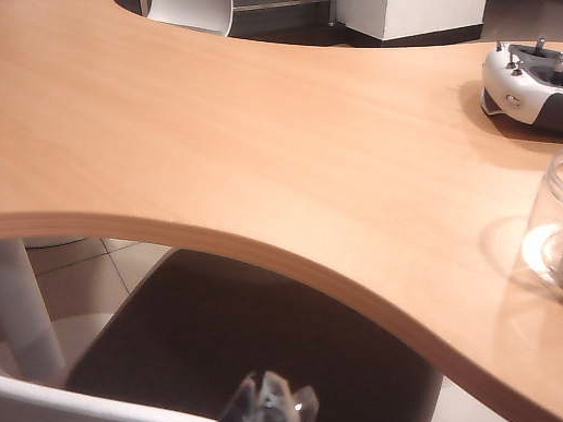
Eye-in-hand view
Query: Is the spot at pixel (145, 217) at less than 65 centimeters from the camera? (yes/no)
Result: yes
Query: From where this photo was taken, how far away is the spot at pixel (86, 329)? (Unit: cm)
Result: 135.1
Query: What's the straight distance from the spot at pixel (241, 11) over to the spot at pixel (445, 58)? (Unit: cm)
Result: 292.6
